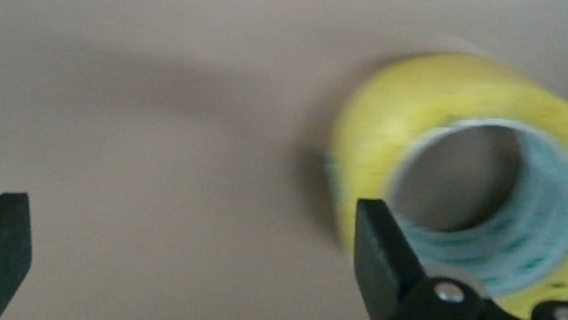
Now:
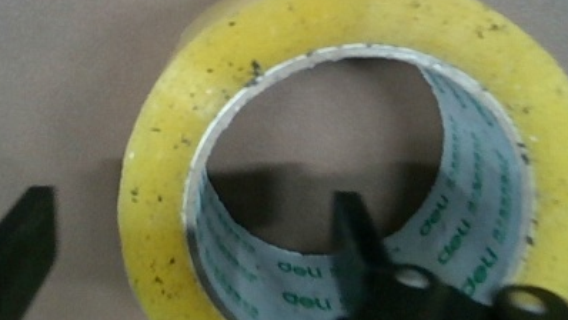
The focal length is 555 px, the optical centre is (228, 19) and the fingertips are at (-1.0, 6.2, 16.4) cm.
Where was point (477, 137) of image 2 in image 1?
[551, 185]
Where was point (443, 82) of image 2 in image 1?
[539, 147]
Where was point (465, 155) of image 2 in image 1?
[539, 193]
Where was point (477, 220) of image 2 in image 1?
[536, 234]
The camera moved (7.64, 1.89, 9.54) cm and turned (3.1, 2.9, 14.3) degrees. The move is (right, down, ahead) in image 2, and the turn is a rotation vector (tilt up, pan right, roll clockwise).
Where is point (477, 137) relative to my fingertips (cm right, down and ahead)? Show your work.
Same point in image 1: (551, 185)
Lens distortion: small
With the camera's turn undone = (551, 185) rotated by (-3.1, -2.9, -14.3) degrees = (552, 132)
Disparity in x = 552 - 477 = 75 px
Pixels from centre = 552 - 228 = 324 px
Depth = (focal length · move right - pixels from centre · move ahead) / disparity = (555 · 7.64 - 324 · 9.54) / 75 = (4240.2 - 3090.96) / 75 = 1149.24 / 75 = 15.3 cm
Right of the camera = (x - centre x) · depth / focal length = (477 - 228) · 15.3 / 555 = 6.9 cm
Down from the camera = (y - centre y) · depth / focal length = (137 - 19) · 15.3 / 555 = 3.3 cm
From the fingertips = (right, down, depth) - fingertips = (6.9, 3.3, 15.3) - (-1.0, 6.2, 16.4) = (7.9, -2.9, -1.1) cm
If I closed now, would that point be between the fingertips? no
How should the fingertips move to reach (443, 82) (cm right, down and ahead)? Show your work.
Same point in image 1: (539, 147)
Lens distortion: small
With the camera's turn undone = (539, 147) rotated by (-3.1, -2.9, -14.3) degrees = (531, 98)
Disparity in x = 531 - 443 = 88 px
Pixels from centre = 531 - 228 = 303 px
Depth = (focal length · move right - pixels from centre · move ahead) / disparity = (555 · 7.64 - 303 · 9.54) / 88 = (4240.2 - 2890.62) / 88 = 1349.58 / 88 = 15.3 cm
Right of the camera = (x - centre x) · depth / focal length = (443 - 228) · 15.3 / 555 = 5.9 cm
Down from the camera = (y - centre y) · depth / focal length = (82 - 19) · 15.3 / 555 = 1.7 cm
From the fingertips = (right, down, depth) - fingertips = (5.9, 1.7, 15.3) - (-1.0, 6.2, 16.4) = (6.9, -4.5, -1.1) cm
If I closed now, would that point be between the fingertips? no
